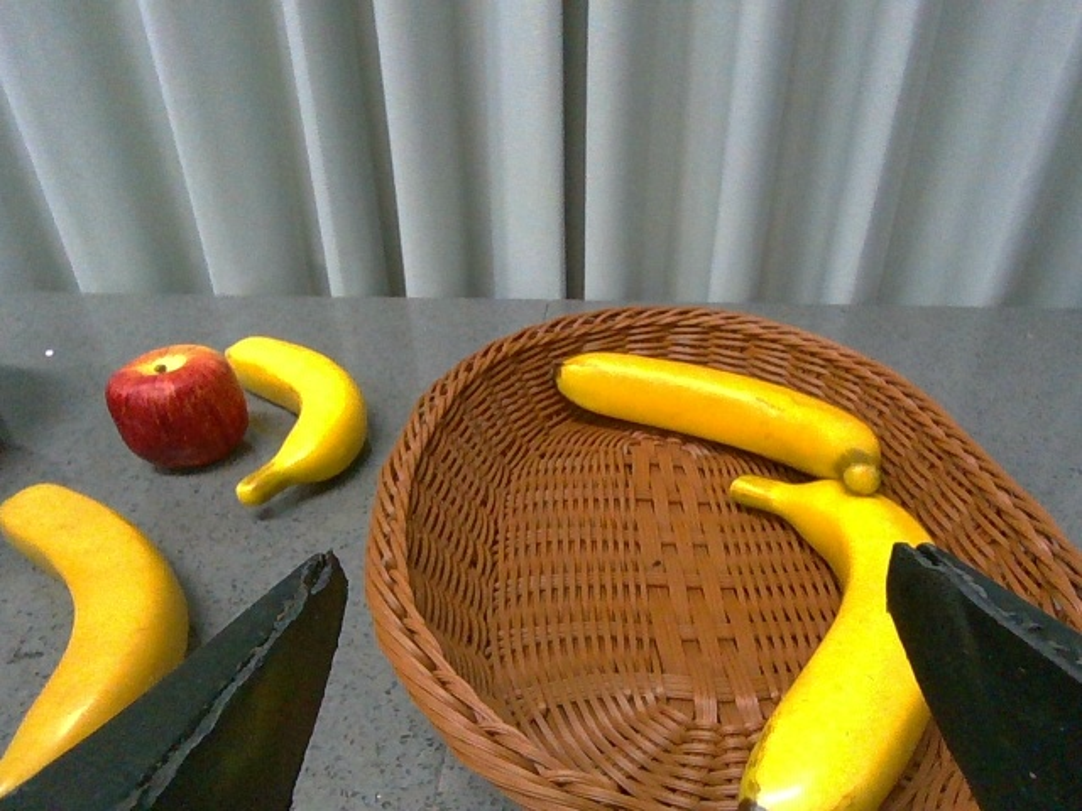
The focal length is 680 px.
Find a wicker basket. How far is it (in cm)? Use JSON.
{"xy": [599, 625], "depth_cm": 27.4}
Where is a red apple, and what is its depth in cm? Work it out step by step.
Pixel: (178, 406)
Edge pixels: (152, 350), (205, 463)
Size in pixels = √((205 − 152)² + (463 − 350)²) = 125 px
Real size ≈ 7.0 cm
Distance from the camera = focal length × real size / size in pixels = 680 × 7.0 / 125 = 38.1 cm
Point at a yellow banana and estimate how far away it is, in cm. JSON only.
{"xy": [129, 629], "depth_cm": 24.4}
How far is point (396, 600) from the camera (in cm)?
21.2
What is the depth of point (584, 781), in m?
0.162
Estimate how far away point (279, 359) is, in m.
0.439
